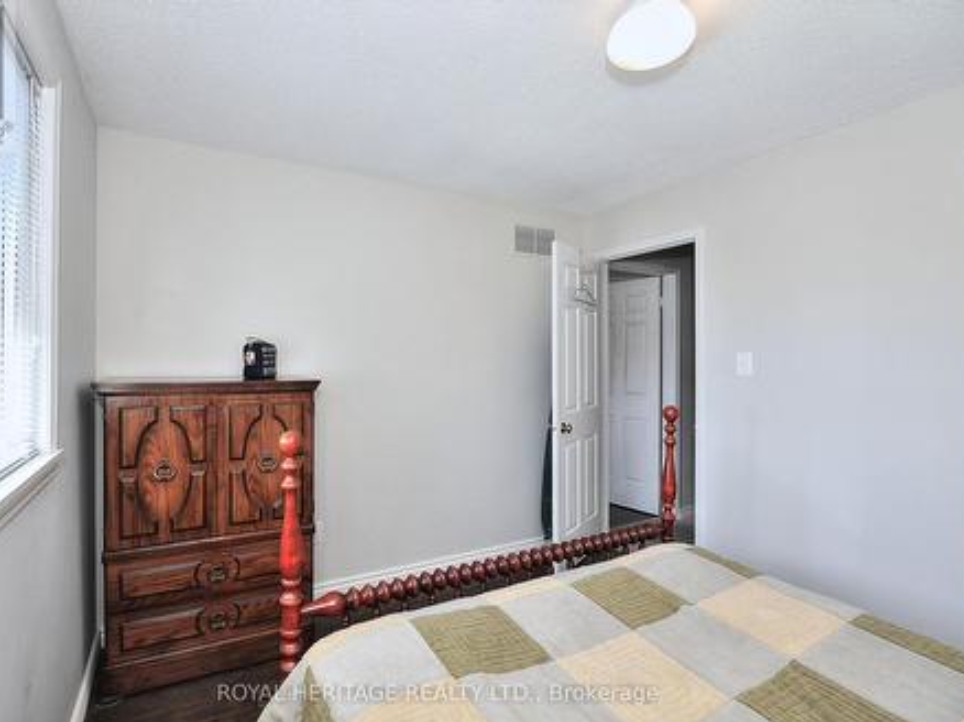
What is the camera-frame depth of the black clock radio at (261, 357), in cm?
240.6
